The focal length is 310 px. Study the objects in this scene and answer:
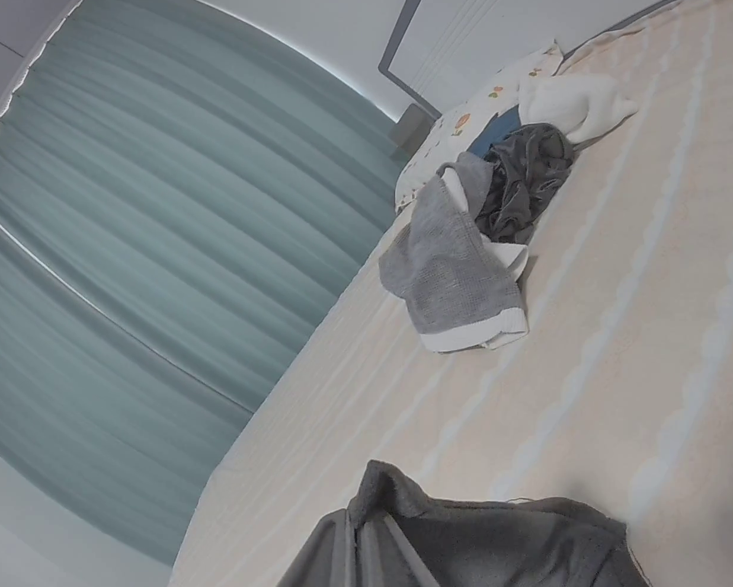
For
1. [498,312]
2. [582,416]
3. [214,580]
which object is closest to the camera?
[582,416]

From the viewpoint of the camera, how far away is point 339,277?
1572 millimetres

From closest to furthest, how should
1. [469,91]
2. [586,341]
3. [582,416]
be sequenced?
[582,416]
[586,341]
[469,91]

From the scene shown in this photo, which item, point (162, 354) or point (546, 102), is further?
point (162, 354)

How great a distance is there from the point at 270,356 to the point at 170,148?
1194 millimetres

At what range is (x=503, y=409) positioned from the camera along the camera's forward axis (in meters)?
0.216

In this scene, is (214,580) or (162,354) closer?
(214,580)

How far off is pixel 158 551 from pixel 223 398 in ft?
4.859

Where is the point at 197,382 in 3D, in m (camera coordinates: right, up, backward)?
(-0.911, -0.453, -1.465)

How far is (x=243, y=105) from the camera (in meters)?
1.391

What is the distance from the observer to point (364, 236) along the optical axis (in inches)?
62.06

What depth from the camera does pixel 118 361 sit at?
4.467 feet

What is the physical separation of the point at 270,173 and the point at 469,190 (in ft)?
4.377

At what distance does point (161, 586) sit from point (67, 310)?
201.7 cm

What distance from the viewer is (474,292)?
0.977 feet

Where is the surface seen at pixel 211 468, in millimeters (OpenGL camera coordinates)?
(-941, -1021, -1519)

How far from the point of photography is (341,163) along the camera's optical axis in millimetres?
1522

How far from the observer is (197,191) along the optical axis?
1.390 metres

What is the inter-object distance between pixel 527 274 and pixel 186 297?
1552 millimetres

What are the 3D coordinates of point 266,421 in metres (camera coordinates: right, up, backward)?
(-0.332, -0.416, -0.923)

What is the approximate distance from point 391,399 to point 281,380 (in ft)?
3.064

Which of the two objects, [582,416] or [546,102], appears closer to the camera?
[582,416]

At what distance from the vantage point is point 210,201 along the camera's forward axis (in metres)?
1.407
